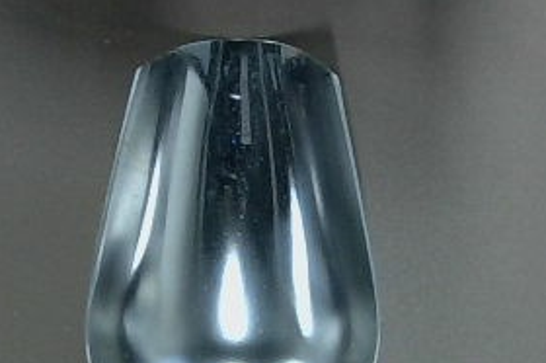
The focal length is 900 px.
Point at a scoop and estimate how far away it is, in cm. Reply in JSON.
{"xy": [231, 319], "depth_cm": 29.6}
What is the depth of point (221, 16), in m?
0.322
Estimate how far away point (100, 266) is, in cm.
30.0
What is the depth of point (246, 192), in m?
0.302
